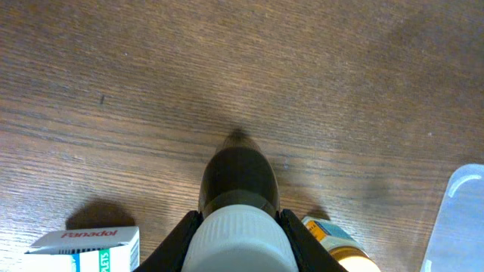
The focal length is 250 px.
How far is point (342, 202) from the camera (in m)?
0.183
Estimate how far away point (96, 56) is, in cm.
14.9
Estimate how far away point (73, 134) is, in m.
0.151
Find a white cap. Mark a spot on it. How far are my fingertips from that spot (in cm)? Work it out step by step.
Where the fingertips would meet: at (240, 223), depth ≈ 9.5 cm
White cap: at (239, 242), depth ≈ 5.7 cm
Ahead = object depth - fingertip depth = 5.7 - 9.5 = -3.8 cm
Right of the fingertips ≈ 0.0 cm
Down from the fingertips ≈ -0.9 cm
Straight-line distance = √(ahead² + right² + down²) = √((-3.8)² + 0.0² + (-0.9)²) = 3.9 cm
